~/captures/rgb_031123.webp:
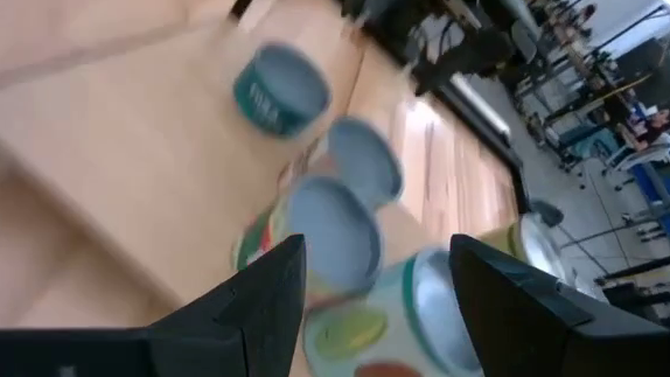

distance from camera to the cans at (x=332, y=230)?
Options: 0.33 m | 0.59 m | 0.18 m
0.18 m

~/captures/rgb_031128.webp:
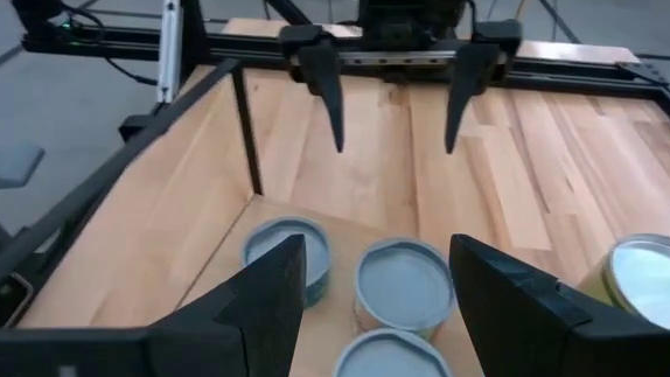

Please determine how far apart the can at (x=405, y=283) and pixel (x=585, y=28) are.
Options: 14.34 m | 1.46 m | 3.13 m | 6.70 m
3.13 m

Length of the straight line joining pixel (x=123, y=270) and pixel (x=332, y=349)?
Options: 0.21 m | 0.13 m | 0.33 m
0.21 m

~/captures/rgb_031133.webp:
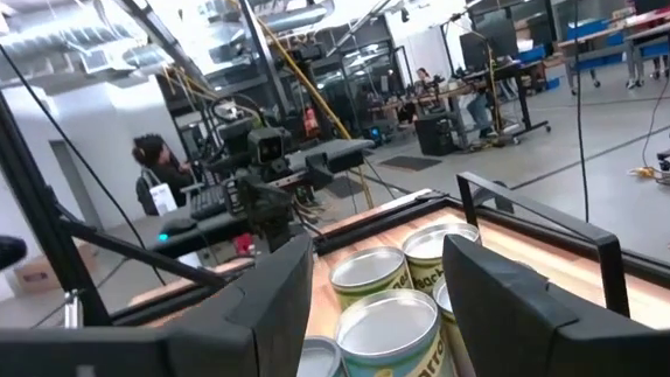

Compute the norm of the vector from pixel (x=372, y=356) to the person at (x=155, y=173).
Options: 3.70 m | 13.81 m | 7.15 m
3.70 m

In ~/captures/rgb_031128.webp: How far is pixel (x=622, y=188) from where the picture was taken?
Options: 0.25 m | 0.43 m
0.43 m

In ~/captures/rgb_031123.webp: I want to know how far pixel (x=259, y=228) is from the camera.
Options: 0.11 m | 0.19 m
0.19 m

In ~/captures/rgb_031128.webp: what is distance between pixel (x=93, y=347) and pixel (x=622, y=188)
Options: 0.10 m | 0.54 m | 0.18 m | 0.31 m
0.54 m

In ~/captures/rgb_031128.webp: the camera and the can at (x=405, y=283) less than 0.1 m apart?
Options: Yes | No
No

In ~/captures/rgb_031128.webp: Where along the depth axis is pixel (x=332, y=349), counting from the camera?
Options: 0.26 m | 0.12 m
0.26 m

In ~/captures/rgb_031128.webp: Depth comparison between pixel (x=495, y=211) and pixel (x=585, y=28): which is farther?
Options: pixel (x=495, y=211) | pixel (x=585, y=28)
pixel (x=585, y=28)

